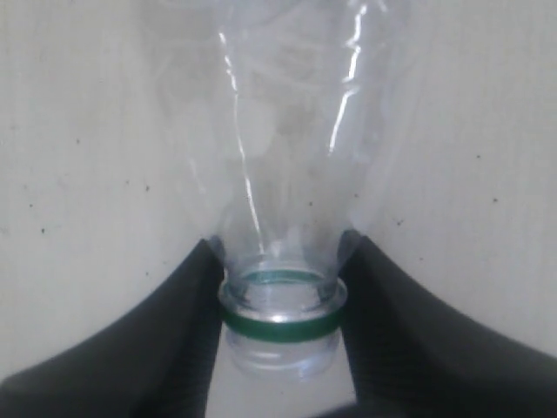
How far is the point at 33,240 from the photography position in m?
0.148

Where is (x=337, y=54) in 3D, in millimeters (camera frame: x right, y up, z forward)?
(17, 38, 120)

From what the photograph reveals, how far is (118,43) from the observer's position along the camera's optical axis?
0.136 m

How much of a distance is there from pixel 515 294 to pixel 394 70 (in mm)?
73

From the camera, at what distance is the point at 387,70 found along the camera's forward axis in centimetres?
12.0

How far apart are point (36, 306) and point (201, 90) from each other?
0.312 feet

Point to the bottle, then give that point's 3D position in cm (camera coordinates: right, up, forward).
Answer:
[278,157], at (0.1, 1.0, 12.6)

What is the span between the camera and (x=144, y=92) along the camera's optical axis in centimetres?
13.3

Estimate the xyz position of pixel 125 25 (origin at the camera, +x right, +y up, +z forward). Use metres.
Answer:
(-0.047, 0.051, 0.135)

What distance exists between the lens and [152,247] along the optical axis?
0.461 ft

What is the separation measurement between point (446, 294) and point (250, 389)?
6.9 cm

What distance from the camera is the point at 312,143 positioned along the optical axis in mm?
125

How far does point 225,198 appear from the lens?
0.131 meters

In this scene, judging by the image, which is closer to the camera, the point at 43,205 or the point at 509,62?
the point at 509,62

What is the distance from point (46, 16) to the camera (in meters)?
0.139

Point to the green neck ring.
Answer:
[278, 328]

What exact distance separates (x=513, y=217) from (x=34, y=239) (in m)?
0.152
